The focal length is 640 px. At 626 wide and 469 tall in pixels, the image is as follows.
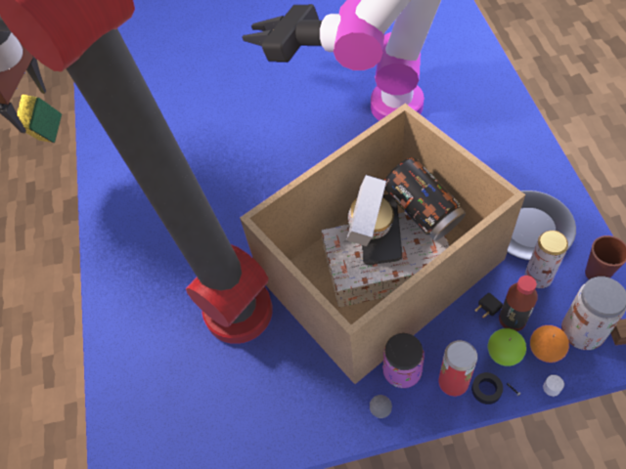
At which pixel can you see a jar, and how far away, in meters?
(424, 198), 1.198 meters

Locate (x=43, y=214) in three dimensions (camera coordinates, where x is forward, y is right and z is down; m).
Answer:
(2.258, -0.945, -0.070)

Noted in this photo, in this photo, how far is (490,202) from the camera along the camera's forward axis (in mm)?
1194

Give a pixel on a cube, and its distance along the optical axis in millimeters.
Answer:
[625,332], 1157 millimeters

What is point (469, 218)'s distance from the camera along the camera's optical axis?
1292 mm

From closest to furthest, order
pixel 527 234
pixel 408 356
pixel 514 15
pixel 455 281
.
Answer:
pixel 408 356, pixel 455 281, pixel 527 234, pixel 514 15

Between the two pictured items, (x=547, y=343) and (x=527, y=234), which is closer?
(x=547, y=343)

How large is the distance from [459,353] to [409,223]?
1.027 ft

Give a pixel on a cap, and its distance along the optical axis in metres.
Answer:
[553, 385], 1.127 metres

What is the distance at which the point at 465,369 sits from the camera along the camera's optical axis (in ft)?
3.436

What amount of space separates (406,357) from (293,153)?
59.6 centimetres

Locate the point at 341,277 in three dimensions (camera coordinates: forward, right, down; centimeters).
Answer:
(122.7, 5.5, 8.1)

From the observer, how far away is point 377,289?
1.238 metres

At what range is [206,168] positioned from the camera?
4.905 ft

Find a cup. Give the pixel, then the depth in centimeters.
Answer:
(608, 254), 124.0 centimeters

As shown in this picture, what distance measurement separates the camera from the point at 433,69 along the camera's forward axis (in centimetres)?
160.4

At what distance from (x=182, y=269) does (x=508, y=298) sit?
25.84 inches

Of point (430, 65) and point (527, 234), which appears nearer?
point (527, 234)

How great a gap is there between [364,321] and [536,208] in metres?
0.551

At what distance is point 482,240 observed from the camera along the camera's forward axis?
112.6 centimetres

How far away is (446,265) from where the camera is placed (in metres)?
1.084
